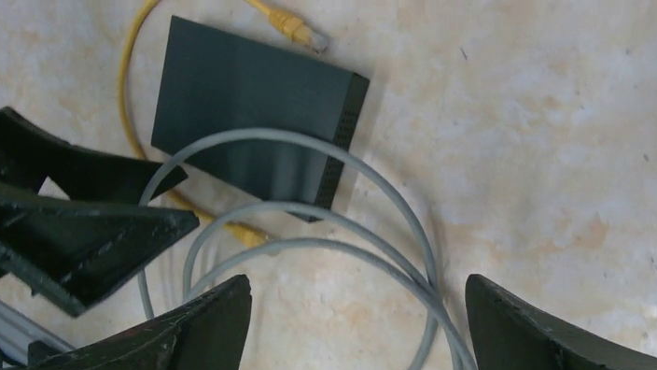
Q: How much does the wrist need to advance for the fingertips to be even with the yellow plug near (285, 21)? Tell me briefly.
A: Roughly 0.195m.
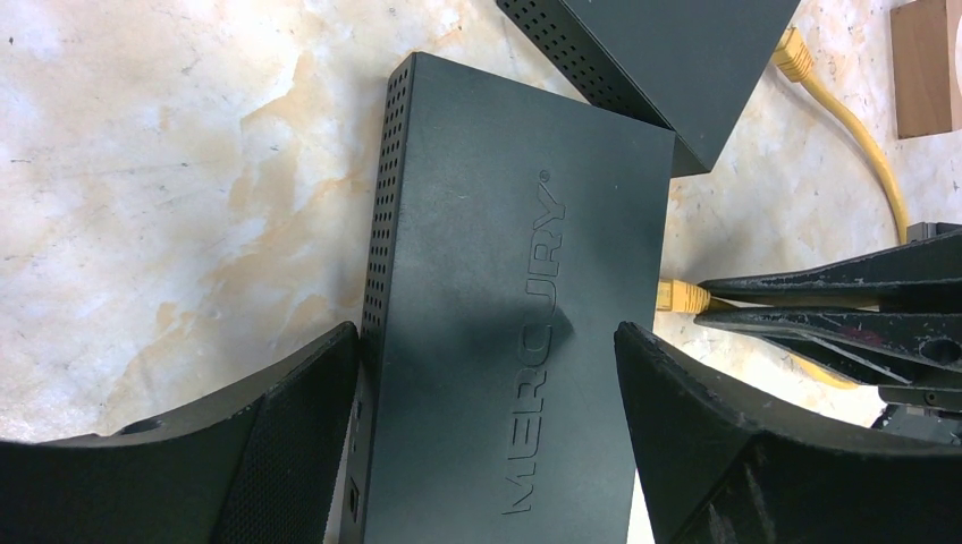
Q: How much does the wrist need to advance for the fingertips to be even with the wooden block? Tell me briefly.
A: Roughly 0.189m.
